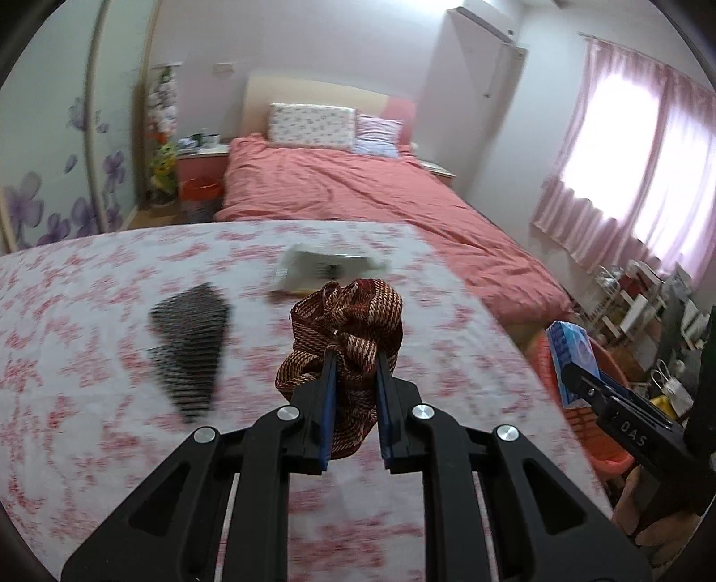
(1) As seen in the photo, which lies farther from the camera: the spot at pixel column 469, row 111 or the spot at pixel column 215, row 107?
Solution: The spot at pixel column 469, row 111
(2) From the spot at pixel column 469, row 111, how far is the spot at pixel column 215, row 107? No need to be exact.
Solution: ~2474 mm
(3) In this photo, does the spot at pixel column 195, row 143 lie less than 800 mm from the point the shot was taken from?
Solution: No
